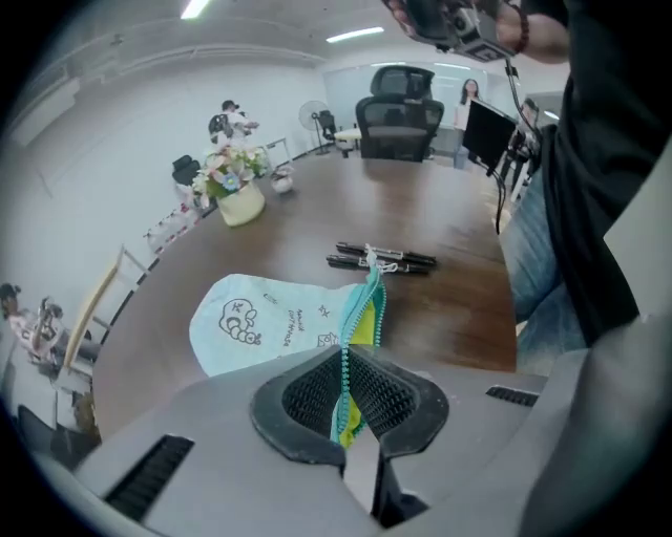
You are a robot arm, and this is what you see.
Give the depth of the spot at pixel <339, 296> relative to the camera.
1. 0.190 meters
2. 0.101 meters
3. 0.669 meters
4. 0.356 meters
1
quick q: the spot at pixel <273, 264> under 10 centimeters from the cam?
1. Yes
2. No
2
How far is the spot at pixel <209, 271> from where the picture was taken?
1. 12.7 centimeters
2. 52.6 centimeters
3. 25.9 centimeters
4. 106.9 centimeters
3
